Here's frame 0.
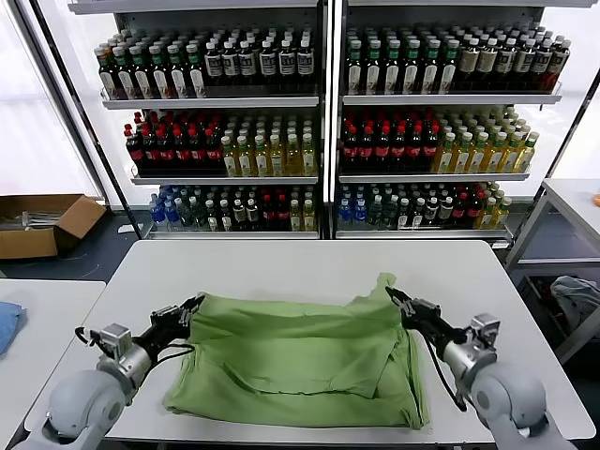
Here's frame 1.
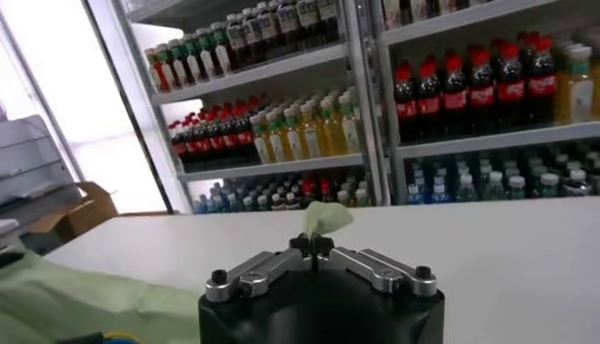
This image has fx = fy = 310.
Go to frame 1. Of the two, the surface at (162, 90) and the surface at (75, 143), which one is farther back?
My answer is the surface at (75, 143).
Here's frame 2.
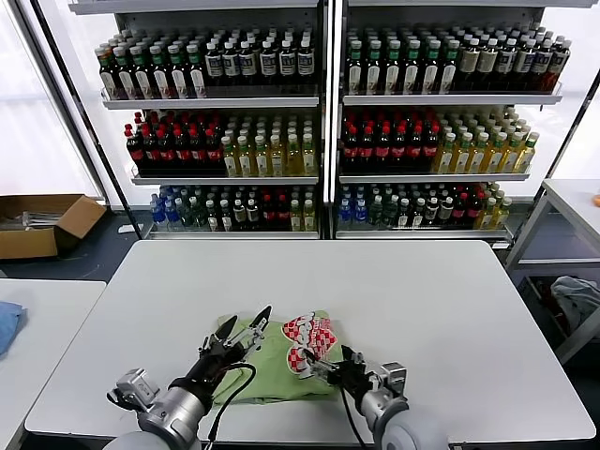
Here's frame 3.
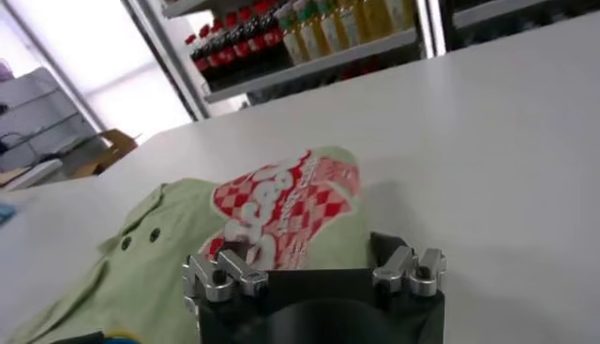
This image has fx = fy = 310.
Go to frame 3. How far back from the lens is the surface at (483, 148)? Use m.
Close to 0.27 m.
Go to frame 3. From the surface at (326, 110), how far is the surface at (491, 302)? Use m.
About 0.36 m, straight-line.
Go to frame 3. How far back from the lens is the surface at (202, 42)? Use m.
Close to 1.23 m.
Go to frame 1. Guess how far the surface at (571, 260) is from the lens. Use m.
The surface at (571, 260) sits about 0.33 m away.
